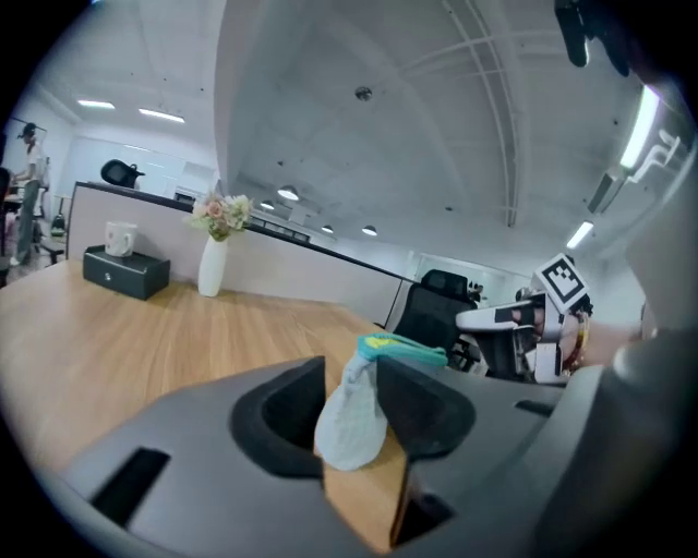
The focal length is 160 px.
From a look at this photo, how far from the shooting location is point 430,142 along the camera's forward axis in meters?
2.309

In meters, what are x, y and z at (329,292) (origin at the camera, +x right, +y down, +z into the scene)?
(-0.101, 0.084, 0.833)

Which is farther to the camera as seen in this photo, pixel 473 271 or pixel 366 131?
pixel 473 271

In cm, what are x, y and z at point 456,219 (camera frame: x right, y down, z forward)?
(315.2, -167.8, 419.7)

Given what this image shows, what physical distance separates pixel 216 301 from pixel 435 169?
13.653 feet

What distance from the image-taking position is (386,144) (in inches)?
107.45

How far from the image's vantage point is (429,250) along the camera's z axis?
15.969 ft

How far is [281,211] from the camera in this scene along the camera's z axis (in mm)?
5885

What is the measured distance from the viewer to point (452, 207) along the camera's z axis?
4.032 metres

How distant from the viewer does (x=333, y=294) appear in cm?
85.1

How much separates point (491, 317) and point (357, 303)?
0.843m

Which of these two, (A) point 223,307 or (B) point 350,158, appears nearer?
(A) point 223,307

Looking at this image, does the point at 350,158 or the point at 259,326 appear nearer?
the point at 259,326

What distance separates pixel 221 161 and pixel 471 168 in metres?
4.815

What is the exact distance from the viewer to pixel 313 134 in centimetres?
284.6

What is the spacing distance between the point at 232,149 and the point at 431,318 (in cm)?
383.4

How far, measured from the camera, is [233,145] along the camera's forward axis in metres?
1.989
